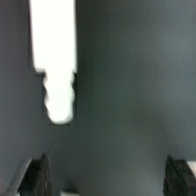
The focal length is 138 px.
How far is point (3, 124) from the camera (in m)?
0.142
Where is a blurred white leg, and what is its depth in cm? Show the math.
Position in the image: (54, 52)
Edges: (33, 62), (76, 60)
Span in pixels = √((76 - 33)² + (62 - 60)²) = 43 px
Real span ≈ 4.1 cm
Depth = focal length · real span / span in pixels = 138 · 4.1 / 43 = 13.2 cm
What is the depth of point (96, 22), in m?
0.138
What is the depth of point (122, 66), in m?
0.147
